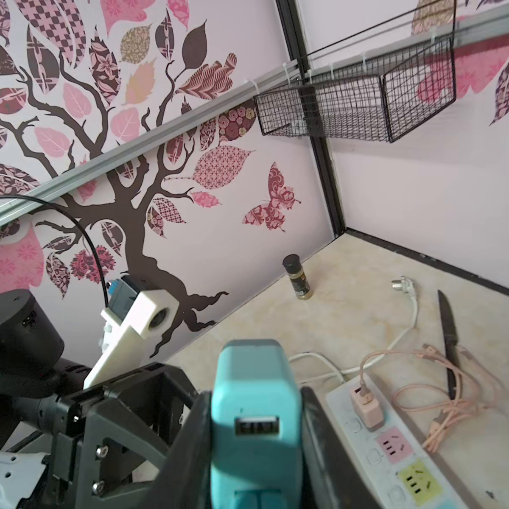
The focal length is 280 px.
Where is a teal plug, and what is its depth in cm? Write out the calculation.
Position in the image: (255, 398)
Edge pixels: (212, 424), (300, 424)
Apparent size = 300 − 212 = 88 px
True size ≈ 2.5 cm
Distance = focal length × true size / apparent size = 280 × 2.5 / 88 = 8.0 cm
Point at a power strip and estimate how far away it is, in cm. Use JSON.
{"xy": [410, 483], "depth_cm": 33.9}
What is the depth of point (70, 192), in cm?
57.4
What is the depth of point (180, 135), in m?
0.637
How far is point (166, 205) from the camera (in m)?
0.669
